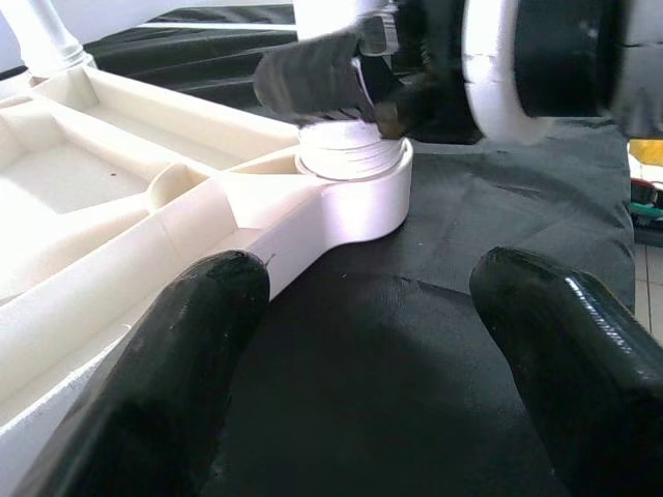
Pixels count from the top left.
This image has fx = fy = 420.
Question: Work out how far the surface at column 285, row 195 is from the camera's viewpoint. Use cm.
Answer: Approx. 18.2 cm.

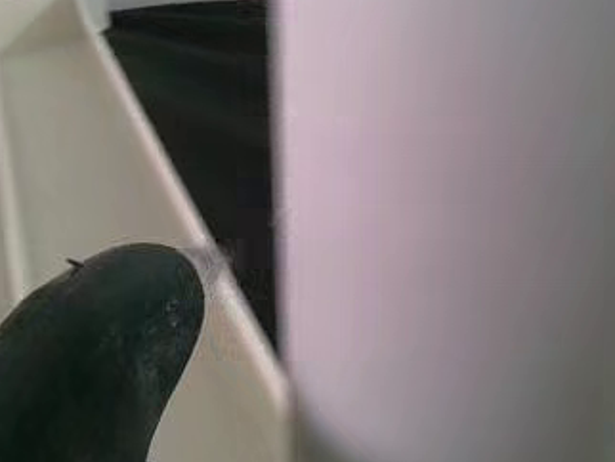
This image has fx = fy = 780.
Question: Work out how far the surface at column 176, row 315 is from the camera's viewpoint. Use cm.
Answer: Approx. 9.0 cm.

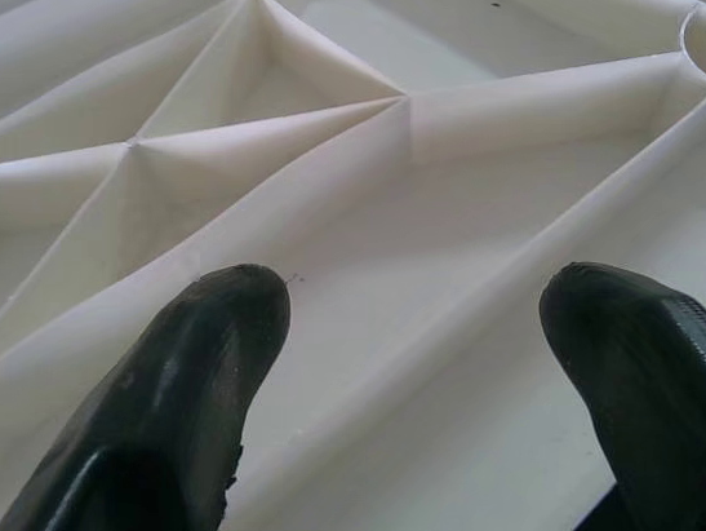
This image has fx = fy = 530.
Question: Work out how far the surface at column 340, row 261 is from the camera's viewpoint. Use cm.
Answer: Approx. 19.6 cm.

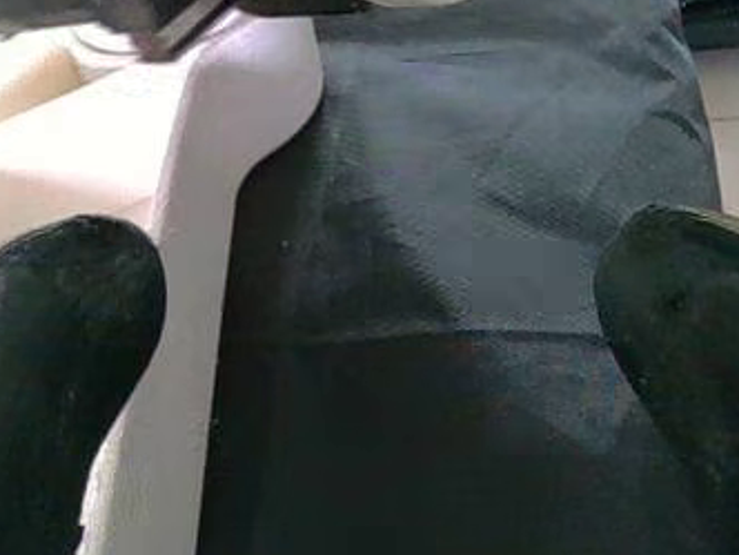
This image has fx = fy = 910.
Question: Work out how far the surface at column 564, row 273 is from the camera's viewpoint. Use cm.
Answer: Approx. 21.7 cm.

